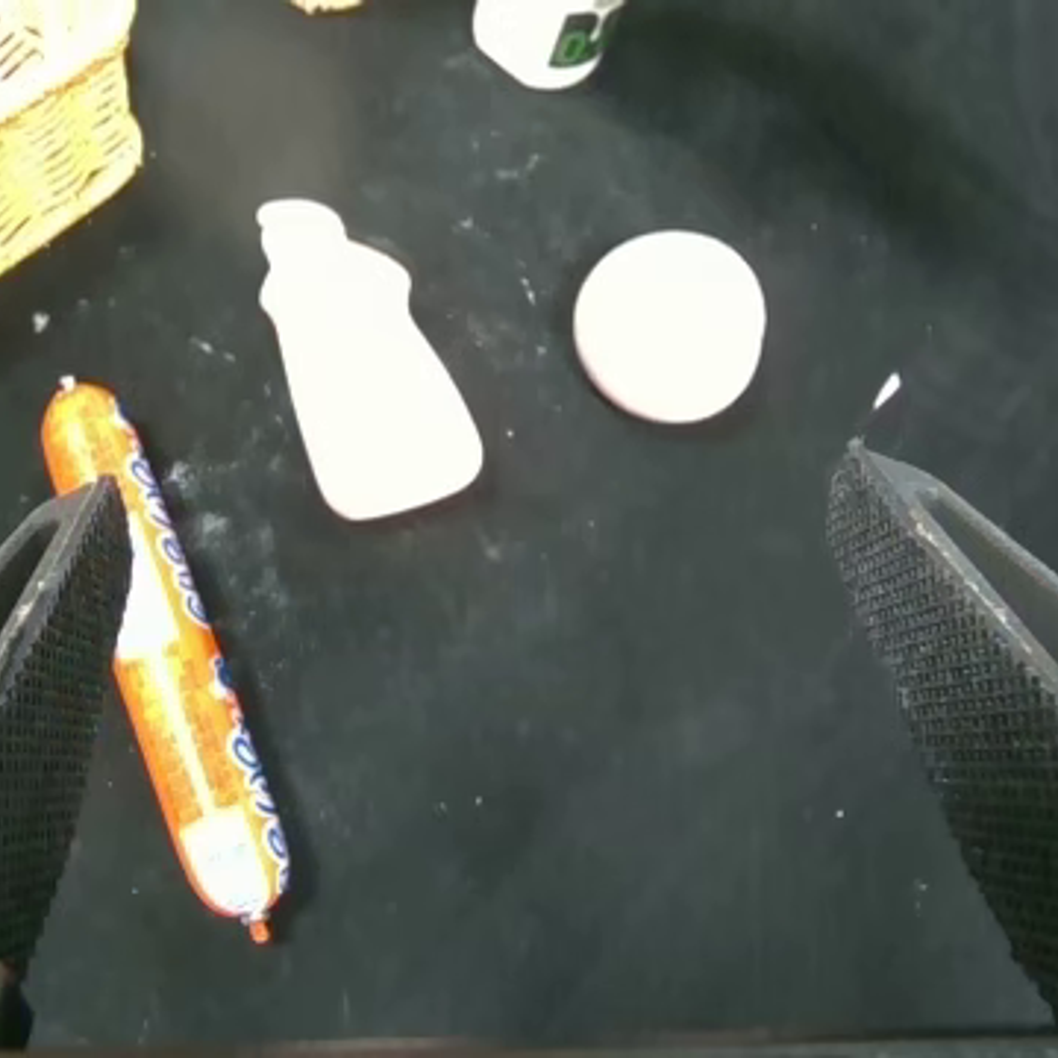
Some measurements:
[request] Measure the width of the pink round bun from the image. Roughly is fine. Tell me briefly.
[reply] Something like 7 cm.
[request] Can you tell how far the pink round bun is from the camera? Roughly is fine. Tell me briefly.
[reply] 33 cm.
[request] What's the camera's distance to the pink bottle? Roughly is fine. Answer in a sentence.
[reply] It's about 31 cm away.
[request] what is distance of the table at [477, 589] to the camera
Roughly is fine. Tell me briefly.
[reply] 31 cm.
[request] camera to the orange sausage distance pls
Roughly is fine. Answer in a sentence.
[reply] It's roughly 26 cm from the lens.
